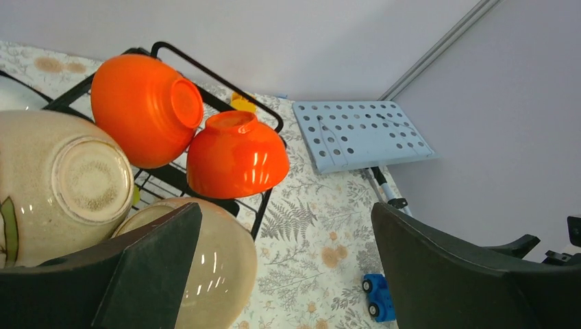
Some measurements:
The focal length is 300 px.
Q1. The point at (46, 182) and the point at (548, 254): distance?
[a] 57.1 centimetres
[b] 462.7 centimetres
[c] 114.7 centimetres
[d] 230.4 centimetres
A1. a

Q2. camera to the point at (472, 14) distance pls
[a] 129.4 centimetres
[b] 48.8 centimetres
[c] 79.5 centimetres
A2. c

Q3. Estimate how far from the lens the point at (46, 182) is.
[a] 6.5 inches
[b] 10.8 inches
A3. a

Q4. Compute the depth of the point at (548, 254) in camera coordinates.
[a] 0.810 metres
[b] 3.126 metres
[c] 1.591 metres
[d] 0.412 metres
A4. d

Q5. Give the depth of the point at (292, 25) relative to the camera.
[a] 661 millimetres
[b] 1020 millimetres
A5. a

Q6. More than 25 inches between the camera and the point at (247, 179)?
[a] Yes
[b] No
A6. b

